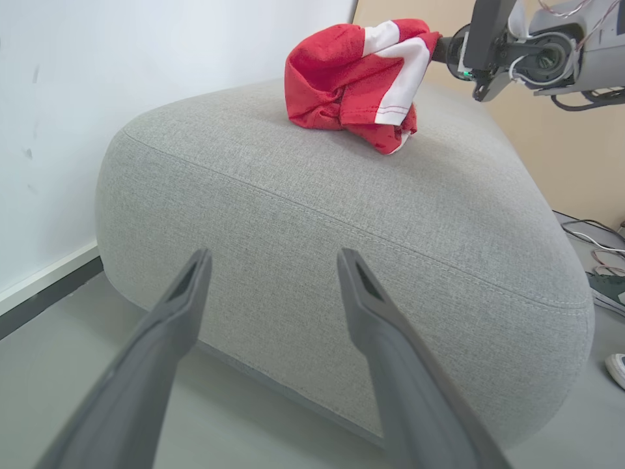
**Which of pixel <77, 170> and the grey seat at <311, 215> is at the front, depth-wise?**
That's the grey seat at <311, 215>.

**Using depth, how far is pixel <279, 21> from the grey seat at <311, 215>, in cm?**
About 75.5 cm.

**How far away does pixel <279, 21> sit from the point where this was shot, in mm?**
I'd say 808 mm.

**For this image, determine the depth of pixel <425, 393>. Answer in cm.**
It's roughly 7.3 cm from the lens.

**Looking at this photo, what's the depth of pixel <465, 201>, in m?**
0.323 m, roughly.

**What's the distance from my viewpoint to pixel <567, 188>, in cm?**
It's roughly 135.8 cm from the lens.

